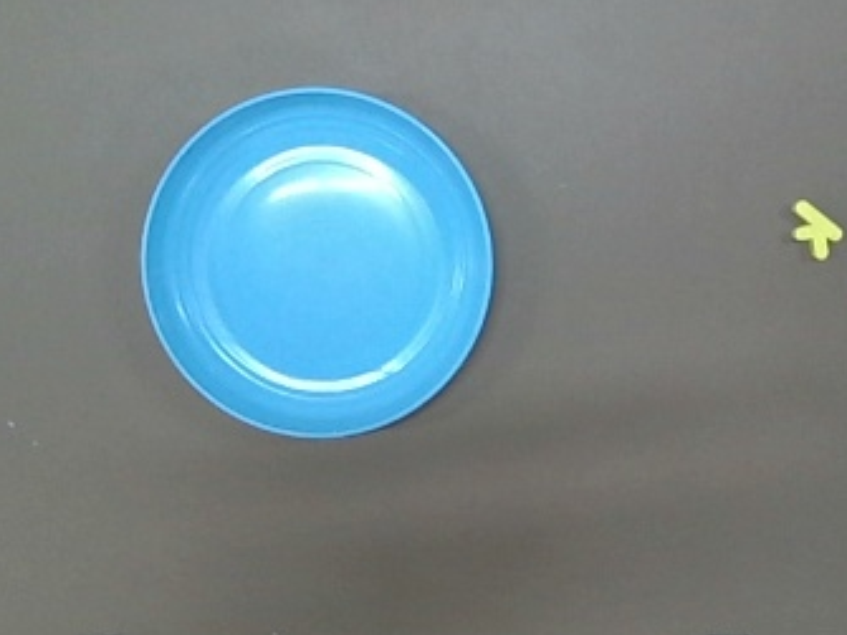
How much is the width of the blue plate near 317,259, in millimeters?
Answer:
196
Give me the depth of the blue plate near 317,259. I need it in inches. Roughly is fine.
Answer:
22
